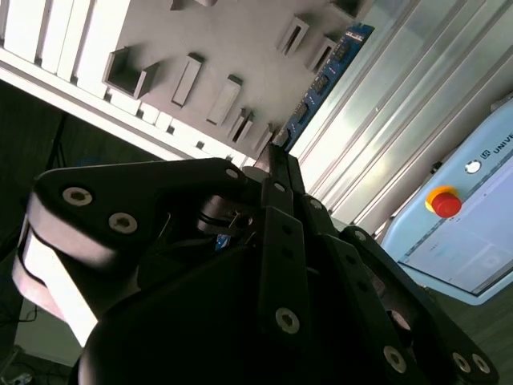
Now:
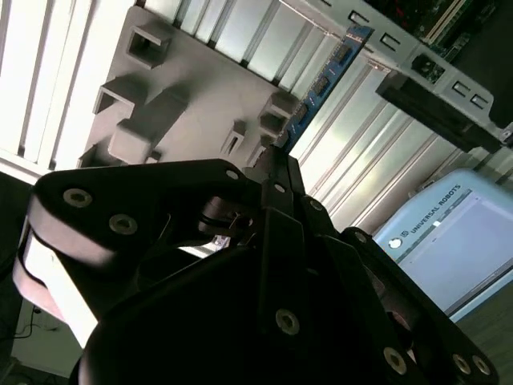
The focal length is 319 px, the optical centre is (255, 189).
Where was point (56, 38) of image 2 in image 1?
out of view
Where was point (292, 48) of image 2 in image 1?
out of view
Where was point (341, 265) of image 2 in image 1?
on the gripper
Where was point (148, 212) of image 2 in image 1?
on the gripper
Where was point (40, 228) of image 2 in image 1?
on the gripper
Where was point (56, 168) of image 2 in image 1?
[78, 83]
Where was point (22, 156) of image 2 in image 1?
[39, 65]
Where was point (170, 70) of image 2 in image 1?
out of view
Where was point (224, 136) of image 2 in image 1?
[279, 35]
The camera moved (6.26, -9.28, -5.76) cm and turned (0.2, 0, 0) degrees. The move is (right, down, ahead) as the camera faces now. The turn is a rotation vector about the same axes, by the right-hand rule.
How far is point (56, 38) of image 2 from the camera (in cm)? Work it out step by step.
In image 1: out of view, so can't triangulate
Depth by eye ≈ 33.6 cm
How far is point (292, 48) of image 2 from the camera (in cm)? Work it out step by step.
In image 1: out of view, so can't triangulate
Depth by eye ≈ 33.5 cm
